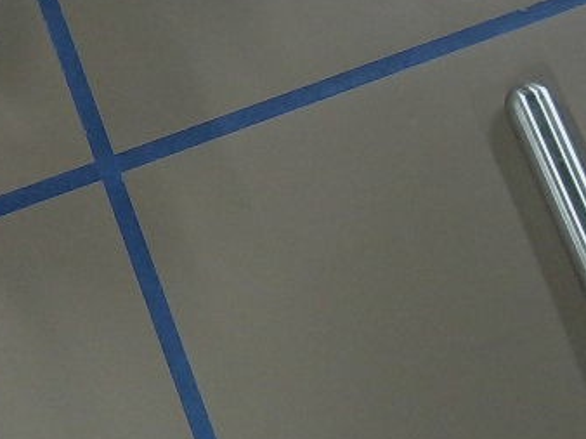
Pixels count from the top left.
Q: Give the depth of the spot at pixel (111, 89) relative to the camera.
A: 0.412m
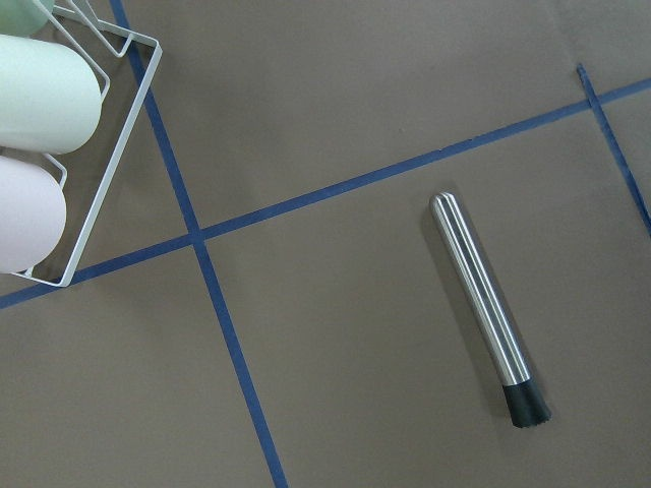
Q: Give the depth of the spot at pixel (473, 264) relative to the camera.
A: 0.419m
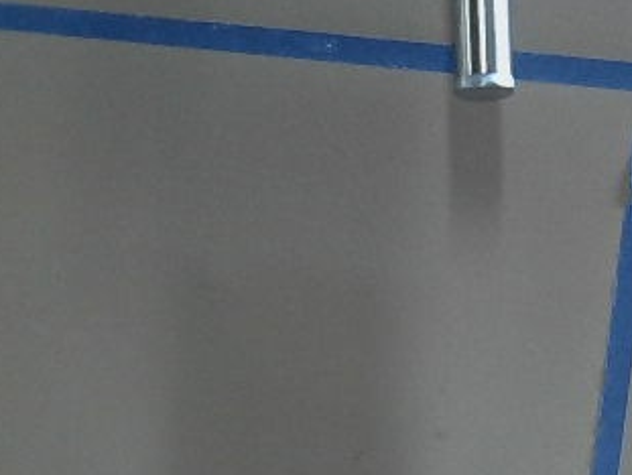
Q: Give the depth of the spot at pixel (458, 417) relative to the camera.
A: 0.344m
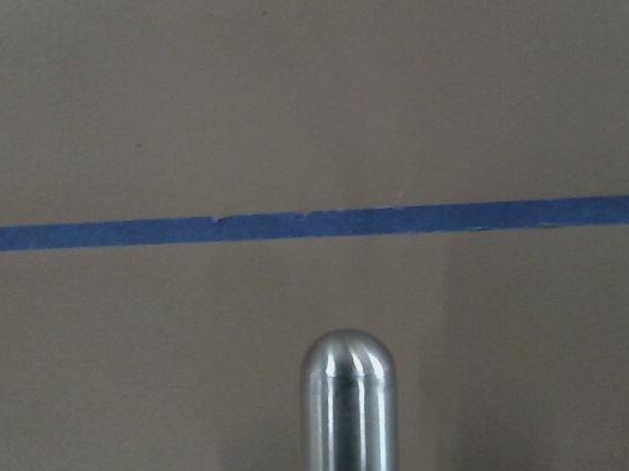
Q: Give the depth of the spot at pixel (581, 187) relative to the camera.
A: 0.195m
